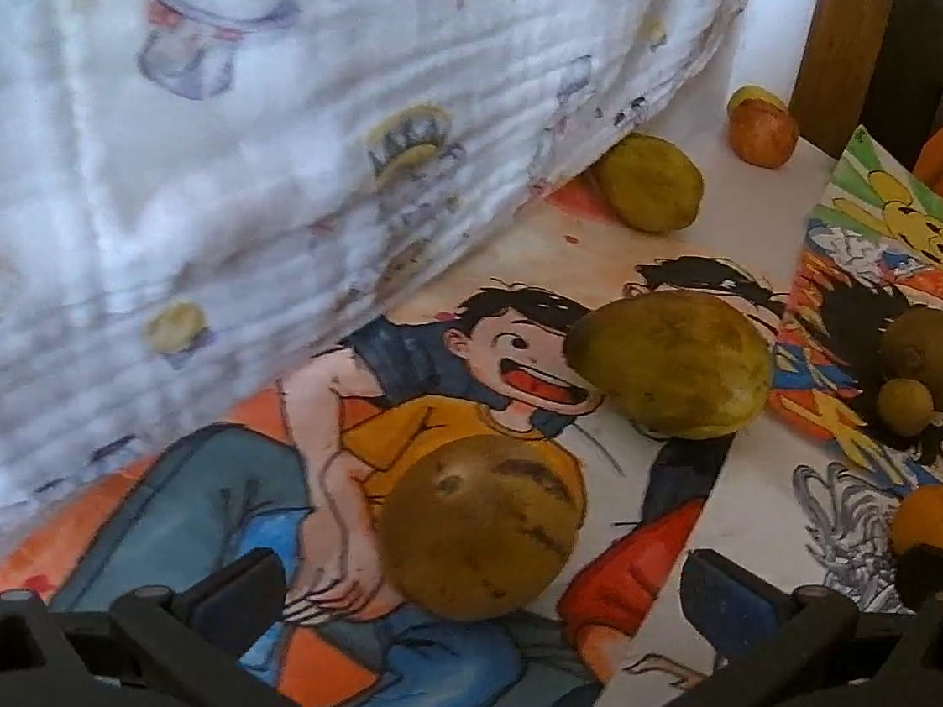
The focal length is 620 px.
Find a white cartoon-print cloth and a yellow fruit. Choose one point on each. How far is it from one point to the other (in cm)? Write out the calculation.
White cartoon-print cloth: at (158, 102), depth ≈ 9.8 cm
Yellow fruit: at (680, 360), depth ≈ 19.4 cm
Offset in the image plane ≈ 13.4 cm
Depth offset = 19.4 - 9.8 = 9.6 cm
Total distance = sqrt(offset in the image plane^2 + depth offset^2) = sqrt(13.4^2 + 9.6^2) = 16.5 cm
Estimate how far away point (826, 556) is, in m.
0.18
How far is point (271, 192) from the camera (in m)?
0.13
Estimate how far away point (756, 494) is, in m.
0.20
